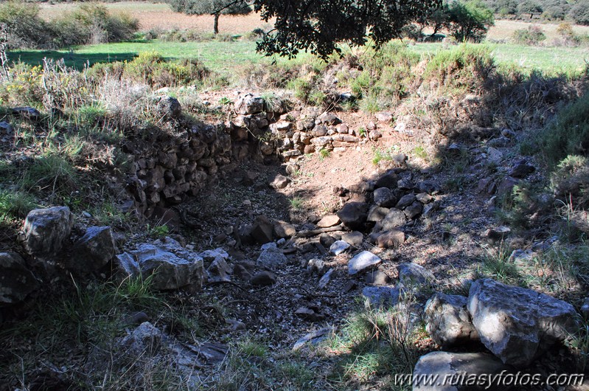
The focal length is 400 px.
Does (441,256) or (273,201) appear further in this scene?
(273,201)

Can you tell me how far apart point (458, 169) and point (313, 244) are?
2775mm

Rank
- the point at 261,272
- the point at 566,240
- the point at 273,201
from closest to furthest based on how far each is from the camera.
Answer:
1. the point at 566,240
2. the point at 261,272
3. the point at 273,201

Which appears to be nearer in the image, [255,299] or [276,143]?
[255,299]

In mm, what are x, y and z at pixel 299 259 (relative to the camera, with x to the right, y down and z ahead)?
(70, 868, 5418)

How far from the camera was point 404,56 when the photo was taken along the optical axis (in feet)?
29.9

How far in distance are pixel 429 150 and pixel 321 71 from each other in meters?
3.54

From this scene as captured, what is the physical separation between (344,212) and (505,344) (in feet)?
12.5

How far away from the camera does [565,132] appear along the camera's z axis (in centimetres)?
533

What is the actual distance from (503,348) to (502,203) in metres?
3.17

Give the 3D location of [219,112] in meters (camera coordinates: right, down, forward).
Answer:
(-1.47, -1.62, 7.77)

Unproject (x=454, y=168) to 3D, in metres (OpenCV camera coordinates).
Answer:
(2.61, -0.44, 6.50)

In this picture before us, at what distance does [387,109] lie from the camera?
843 centimetres

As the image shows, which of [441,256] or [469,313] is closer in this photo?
[469,313]

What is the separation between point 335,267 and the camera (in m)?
4.95

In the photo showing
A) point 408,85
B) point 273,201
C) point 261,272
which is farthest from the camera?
point 408,85

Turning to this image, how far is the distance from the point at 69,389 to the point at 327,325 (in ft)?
6.94

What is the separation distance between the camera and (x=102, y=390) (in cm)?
224

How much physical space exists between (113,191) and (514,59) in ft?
36.7

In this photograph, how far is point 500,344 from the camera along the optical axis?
241 centimetres

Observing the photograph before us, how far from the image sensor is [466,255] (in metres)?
4.48

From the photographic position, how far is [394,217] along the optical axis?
18.9 feet

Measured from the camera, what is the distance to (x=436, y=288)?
3.71 metres
